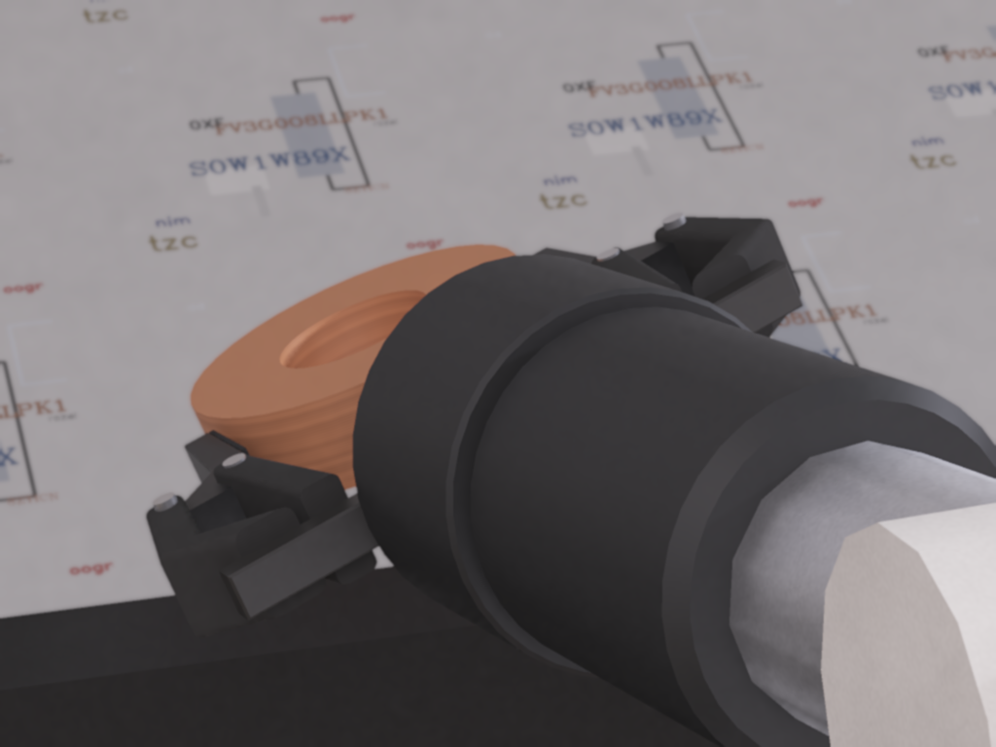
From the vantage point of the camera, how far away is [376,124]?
2471 mm

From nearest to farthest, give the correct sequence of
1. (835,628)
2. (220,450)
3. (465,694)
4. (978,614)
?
1. (978,614)
2. (835,628)
3. (220,450)
4. (465,694)

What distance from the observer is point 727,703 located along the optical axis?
0.50 m

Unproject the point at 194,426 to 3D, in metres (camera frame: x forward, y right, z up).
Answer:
(2.208, -0.195, -0.034)

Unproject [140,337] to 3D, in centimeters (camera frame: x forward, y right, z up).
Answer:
(227.3, -23.6, 2.4)

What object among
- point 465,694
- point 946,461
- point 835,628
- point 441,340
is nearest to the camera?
point 835,628

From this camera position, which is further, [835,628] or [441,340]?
[441,340]

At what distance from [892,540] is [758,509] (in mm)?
69

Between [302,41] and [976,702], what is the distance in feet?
7.11

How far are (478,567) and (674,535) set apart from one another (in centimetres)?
7.9

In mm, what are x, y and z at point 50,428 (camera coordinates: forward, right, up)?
(2198, -286, -35)

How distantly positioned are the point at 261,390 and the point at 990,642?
0.28m

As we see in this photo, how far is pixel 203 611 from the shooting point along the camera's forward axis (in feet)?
2.01

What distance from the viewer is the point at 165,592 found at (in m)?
2.09

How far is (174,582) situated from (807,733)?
5.89 inches

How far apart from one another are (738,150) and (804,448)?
6.534ft

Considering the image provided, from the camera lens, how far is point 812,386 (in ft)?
1.63

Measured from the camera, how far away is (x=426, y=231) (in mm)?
2379

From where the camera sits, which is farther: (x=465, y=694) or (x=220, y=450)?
(x=465, y=694)

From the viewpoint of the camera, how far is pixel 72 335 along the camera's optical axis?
89.37 inches

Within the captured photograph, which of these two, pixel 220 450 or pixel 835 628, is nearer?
pixel 835 628

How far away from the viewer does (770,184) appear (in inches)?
96.31

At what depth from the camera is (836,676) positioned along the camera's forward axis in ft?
1.48
